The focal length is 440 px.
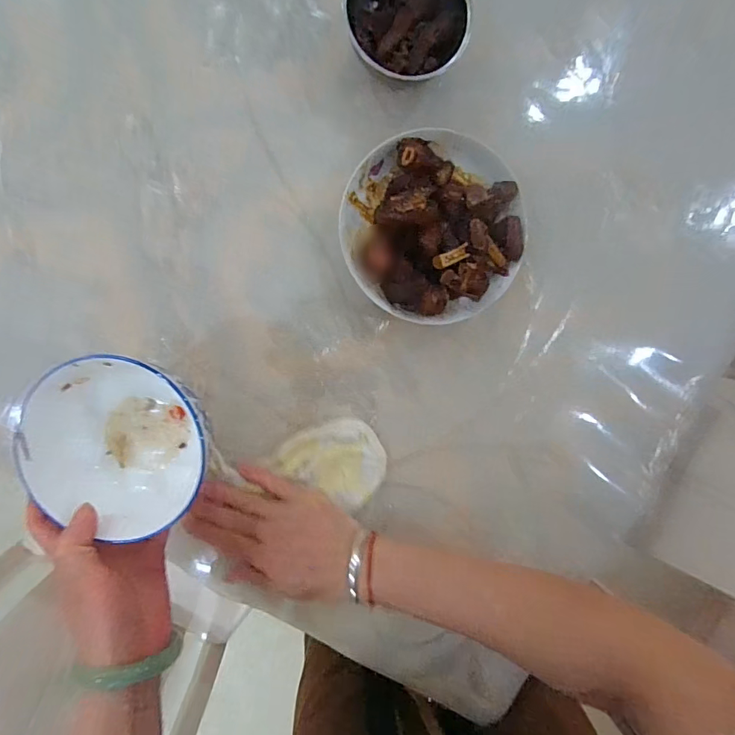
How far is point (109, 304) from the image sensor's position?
39.1cm

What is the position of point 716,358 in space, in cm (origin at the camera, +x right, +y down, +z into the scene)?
(37.0, -0.9, 46.8)

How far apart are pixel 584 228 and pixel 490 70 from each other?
6.99 inches

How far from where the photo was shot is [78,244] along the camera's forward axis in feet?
1.268

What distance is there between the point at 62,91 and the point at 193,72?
4.42 inches

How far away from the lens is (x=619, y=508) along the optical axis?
1.500 feet

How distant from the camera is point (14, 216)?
1.240ft

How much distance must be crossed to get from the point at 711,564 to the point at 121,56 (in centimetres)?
77.7

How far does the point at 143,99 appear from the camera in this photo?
381 mm

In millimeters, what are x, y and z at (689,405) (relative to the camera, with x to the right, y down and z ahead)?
(342, 40, 469)

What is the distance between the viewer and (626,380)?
46.1 centimetres

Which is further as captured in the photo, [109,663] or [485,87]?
[485,87]

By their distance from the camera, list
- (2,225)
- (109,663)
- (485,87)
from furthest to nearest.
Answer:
(485,87)
(2,225)
(109,663)

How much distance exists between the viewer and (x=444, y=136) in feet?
1.276

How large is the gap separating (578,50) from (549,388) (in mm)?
335

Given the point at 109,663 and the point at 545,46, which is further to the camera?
the point at 545,46

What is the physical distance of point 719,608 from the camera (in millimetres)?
428

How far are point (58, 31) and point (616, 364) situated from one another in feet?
1.964

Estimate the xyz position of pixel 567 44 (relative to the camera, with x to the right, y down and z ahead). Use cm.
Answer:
(19.6, -31.8, 43.4)

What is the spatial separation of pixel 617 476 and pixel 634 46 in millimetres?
431

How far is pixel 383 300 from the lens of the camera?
15.46 inches

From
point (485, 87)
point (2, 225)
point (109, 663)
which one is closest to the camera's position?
point (109, 663)

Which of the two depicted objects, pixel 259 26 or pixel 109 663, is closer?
pixel 109 663
